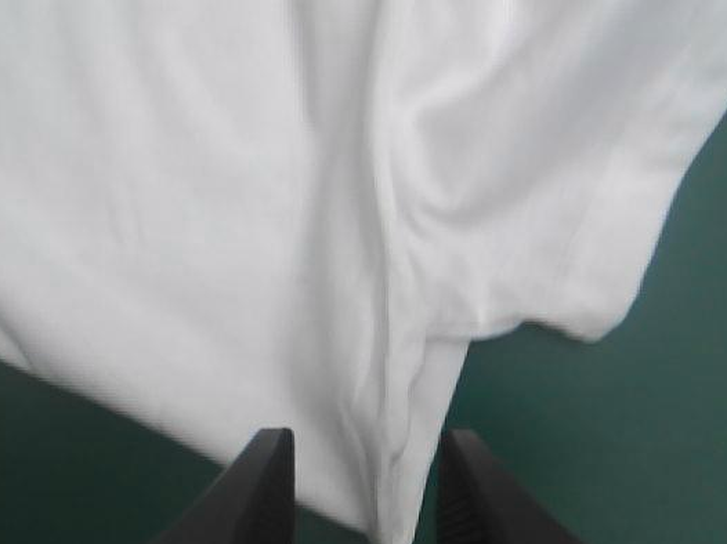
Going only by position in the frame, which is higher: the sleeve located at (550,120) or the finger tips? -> The sleeve located at (550,120).
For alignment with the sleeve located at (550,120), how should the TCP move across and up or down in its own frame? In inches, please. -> Right 2.2 inches, up 2.0 inches.
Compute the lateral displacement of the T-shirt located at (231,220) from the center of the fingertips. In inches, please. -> Left 1.7 inches.
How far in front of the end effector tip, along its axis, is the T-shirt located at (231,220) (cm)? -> 11.5 centimetres.
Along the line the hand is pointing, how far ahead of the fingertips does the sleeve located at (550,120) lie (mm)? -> 107 millimetres.
